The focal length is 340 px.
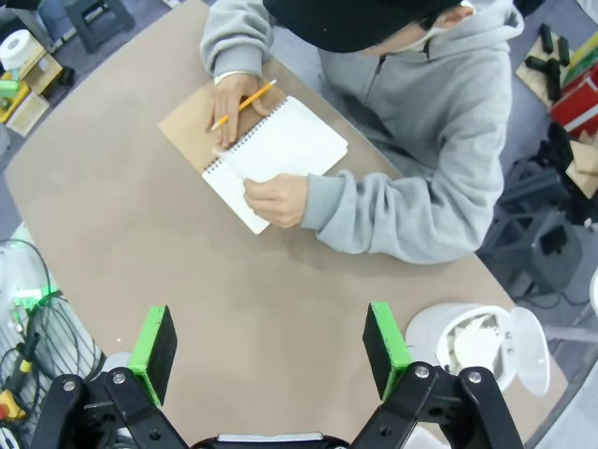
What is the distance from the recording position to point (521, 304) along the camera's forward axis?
1404 mm

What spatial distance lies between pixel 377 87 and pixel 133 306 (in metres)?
0.567

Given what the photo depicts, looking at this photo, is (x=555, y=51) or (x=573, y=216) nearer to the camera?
(x=573, y=216)

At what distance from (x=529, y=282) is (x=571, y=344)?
0.555 meters

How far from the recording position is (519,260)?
44.44 inches

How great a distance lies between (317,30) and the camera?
0.869 ft

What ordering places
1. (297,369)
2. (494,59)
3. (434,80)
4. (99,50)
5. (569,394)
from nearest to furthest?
(494,59) < (434,80) < (297,369) < (569,394) < (99,50)

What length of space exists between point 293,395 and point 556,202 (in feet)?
4.338

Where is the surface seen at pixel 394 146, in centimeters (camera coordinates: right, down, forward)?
(21.1, -18.7, 71.8)

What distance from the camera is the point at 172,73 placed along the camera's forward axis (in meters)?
0.587

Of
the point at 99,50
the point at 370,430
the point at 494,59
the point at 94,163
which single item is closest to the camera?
the point at 370,430

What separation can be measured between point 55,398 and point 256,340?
459 millimetres

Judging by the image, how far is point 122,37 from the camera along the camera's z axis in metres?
1.549

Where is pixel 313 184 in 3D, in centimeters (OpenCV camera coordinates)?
(1.9, -6.2, 45.5)

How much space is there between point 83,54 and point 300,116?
71.85 inches

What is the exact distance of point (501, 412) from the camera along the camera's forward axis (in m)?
0.075

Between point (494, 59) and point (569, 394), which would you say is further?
point (569, 394)

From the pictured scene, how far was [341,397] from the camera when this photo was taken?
50.2cm

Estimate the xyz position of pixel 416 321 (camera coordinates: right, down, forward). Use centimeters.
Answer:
(18.3, 14.2, 50.1)

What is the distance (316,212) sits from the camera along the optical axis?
460mm

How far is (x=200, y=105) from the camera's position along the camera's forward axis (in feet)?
1.885

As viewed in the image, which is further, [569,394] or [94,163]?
[569,394]

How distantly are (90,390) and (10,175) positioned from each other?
0.758 metres
